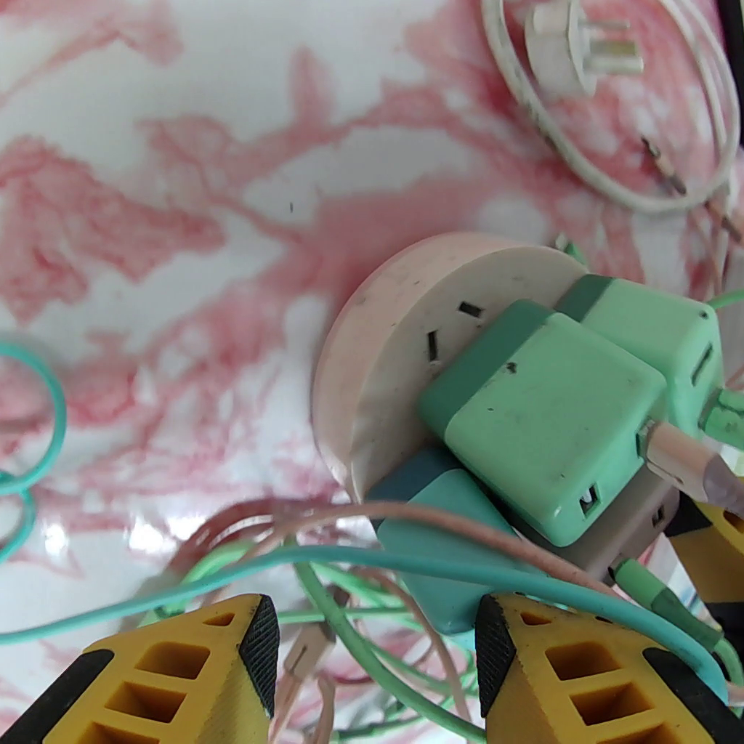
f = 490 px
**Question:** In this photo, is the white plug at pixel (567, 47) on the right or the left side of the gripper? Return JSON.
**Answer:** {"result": "right"}

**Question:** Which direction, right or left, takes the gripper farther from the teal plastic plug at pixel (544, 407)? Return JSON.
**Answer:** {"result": "left"}

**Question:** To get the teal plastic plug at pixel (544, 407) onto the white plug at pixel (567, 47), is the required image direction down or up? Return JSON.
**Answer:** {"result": "up"}

